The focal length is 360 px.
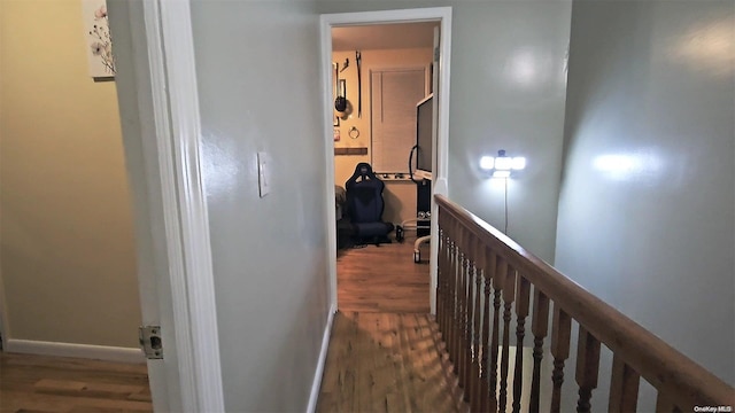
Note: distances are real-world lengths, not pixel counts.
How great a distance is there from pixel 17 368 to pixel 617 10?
4202 mm

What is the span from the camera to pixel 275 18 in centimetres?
125

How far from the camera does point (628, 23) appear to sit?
2.21 meters

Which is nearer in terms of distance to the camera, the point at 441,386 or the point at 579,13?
the point at 441,386

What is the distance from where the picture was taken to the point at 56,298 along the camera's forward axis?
2.13m

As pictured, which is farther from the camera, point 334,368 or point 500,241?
point 334,368

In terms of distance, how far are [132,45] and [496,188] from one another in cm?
253

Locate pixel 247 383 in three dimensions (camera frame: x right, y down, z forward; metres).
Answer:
(-0.30, 0.45, 0.92)

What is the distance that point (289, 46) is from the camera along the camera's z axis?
4.92 ft

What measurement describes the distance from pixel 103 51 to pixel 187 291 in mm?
1830

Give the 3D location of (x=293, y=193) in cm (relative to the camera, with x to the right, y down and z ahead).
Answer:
(-31, -6, 151)

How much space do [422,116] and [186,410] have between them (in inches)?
162

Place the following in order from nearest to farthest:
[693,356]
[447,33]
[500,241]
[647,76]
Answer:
1. [500,241]
2. [693,356]
3. [647,76]
4. [447,33]

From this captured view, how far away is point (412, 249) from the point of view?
4527 millimetres

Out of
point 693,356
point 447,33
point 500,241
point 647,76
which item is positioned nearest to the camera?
point 500,241

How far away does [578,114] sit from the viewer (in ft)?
8.74

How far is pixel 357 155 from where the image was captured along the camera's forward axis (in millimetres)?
5164

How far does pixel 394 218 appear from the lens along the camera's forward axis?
518 centimetres

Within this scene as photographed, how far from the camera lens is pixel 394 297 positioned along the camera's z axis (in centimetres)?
312

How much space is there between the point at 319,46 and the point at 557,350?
2.27 metres

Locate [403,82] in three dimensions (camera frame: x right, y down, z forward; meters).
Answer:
(0.49, -1.70, 4.95)

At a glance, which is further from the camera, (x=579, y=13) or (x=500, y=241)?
(x=579, y=13)

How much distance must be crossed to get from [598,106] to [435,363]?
2.04 metres
